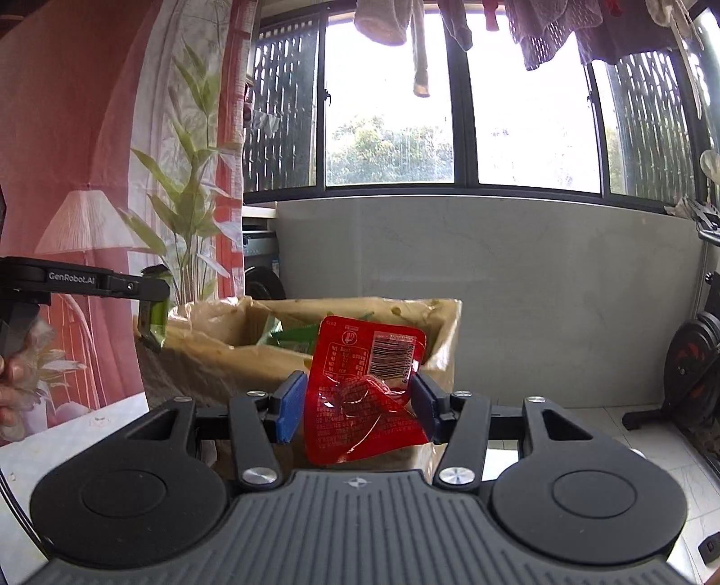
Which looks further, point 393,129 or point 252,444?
point 393,129

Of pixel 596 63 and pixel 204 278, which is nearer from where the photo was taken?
pixel 204 278

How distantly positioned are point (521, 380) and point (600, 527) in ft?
5.318

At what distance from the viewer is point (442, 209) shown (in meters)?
1.403

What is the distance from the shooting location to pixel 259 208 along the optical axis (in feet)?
4.754

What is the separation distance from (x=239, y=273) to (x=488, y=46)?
1.655m

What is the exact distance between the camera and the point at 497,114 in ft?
4.503

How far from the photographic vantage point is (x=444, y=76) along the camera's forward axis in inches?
55.09

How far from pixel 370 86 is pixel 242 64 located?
2.949ft

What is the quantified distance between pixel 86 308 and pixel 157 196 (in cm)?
29.7

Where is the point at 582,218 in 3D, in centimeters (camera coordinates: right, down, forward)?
(99.9, -35.4, 122.9)

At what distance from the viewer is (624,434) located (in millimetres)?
1056

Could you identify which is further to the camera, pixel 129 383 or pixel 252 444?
pixel 129 383

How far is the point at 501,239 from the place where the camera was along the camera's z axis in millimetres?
1351

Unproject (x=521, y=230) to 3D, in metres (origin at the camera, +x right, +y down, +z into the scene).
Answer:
(0.711, -0.292, 1.319)

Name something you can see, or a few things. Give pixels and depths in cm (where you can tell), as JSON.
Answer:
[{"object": "tape-patched brown cardboard box", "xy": [446, 324]}, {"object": "crinkled red plastic snack pouch", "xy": [365, 392], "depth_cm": 13.3}]

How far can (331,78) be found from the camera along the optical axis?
1543 millimetres

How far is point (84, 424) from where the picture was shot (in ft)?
1.404
